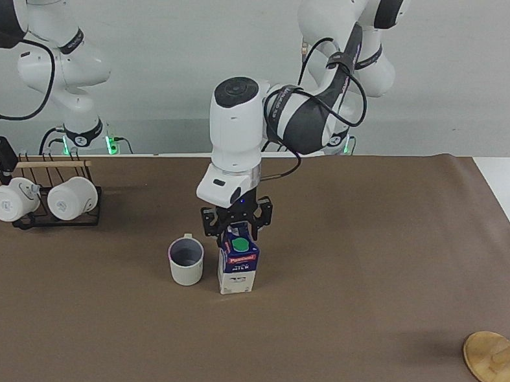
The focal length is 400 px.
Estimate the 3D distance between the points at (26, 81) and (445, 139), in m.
1.976
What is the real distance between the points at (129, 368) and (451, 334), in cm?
73.8
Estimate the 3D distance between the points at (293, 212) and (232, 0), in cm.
88.3
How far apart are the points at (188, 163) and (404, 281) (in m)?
0.687
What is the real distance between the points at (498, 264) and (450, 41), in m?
1.076
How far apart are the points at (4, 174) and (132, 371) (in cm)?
47.5
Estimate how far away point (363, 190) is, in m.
1.169
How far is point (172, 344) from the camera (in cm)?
89.5
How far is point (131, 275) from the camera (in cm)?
99.4
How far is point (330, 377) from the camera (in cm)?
85.9
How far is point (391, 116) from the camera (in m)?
1.929
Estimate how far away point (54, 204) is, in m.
0.964
